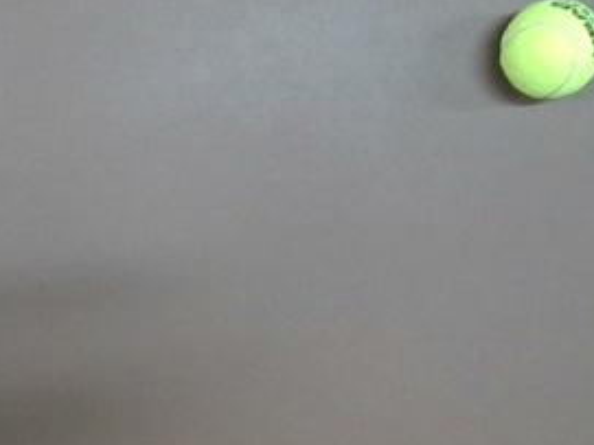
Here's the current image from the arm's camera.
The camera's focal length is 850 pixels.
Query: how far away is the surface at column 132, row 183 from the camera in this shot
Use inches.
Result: From where the picture was taken, the surface at column 132, row 183 is about 24.5 inches away.
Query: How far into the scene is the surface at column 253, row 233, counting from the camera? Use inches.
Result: Seen from the camera, the surface at column 253, row 233 lies at a depth of 25.2 inches.
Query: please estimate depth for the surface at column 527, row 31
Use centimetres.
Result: The range from the camera to the surface at column 527, row 31 is 60.9 centimetres.
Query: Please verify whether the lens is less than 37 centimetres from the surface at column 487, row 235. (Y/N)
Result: N.
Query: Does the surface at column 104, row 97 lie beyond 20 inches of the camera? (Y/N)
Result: Y.
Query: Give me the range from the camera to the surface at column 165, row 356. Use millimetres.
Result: From the viewpoint of this photo, the surface at column 165, row 356 is 639 millimetres away.
